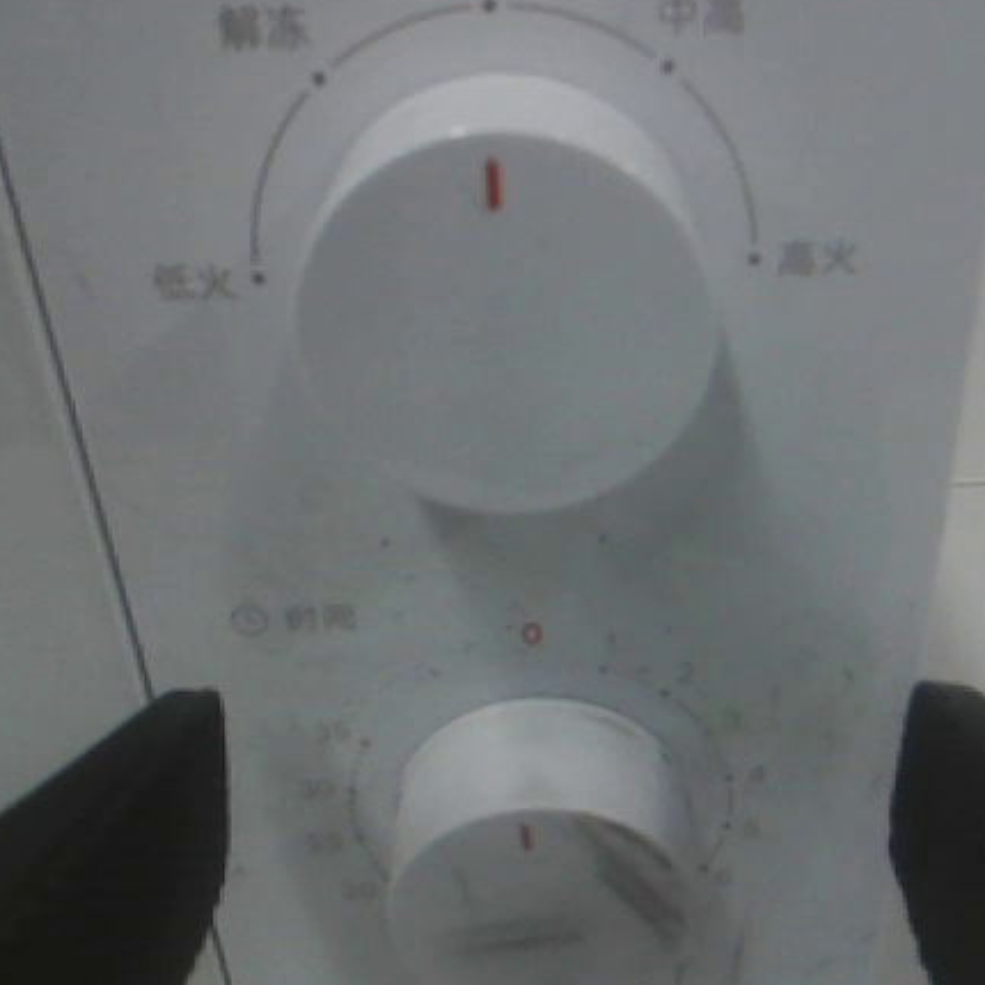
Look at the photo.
You point straight at the larger white power knob seen at [502, 298] after moving 5 millimetres left and 51 millimetres up.
The horizontal offset in the image from the tool tip to the small round white timer dial seen at [537, 848] is 3 millimetres left.
